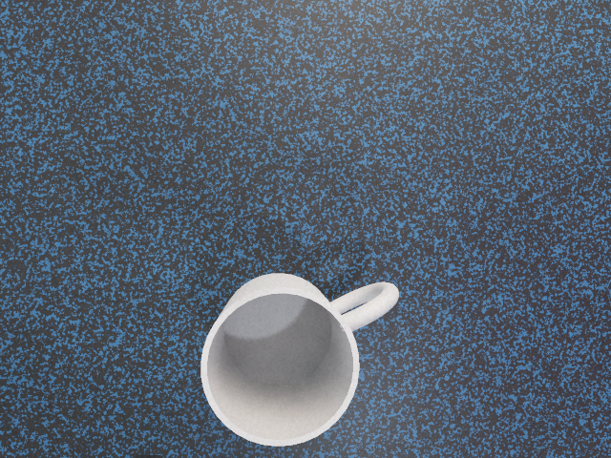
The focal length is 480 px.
Taking depth into account, the mug @ [286, 357] and the point at [598, 135] are 267 millimeters apart.
Between the point at [568, 173] and the point at [108, 424], the distance is 356 millimeters.
The 3D distance between the point at [73, 220] and the point at [336, 208] comes to 173 millimeters.
The camera sees the mug @ [286, 357] at a depth of 319 millimeters.
The camera sees the point at [336, 208] at a depth of 327 millimeters.
Seen from the camera, the point at [108, 424] lies at a depth of 314 millimeters.
